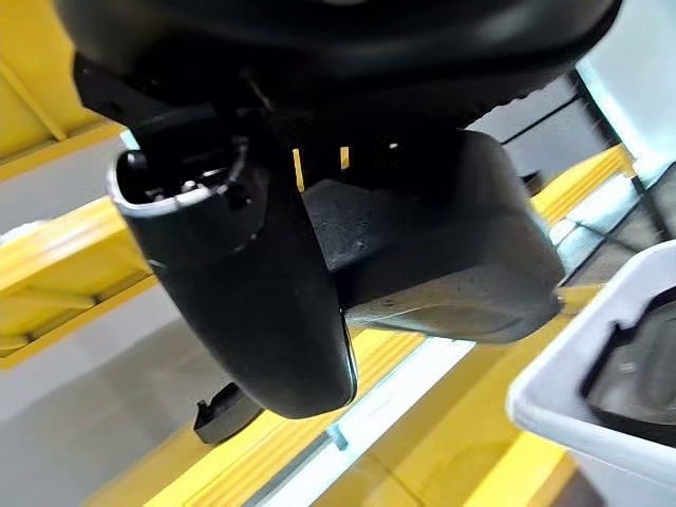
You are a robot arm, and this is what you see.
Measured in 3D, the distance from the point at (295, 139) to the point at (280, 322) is 3.6 cm.
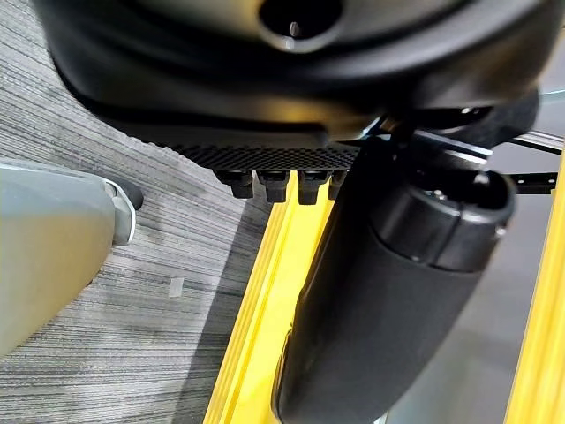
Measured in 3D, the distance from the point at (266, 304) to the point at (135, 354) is 29.9 cm.
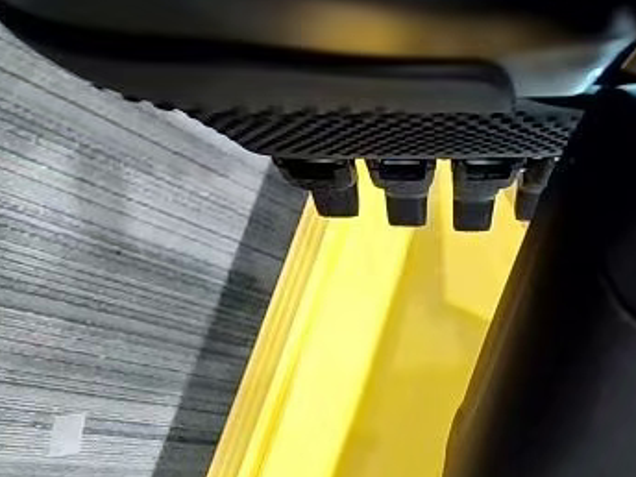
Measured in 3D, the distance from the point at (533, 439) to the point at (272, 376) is 43.6 cm.
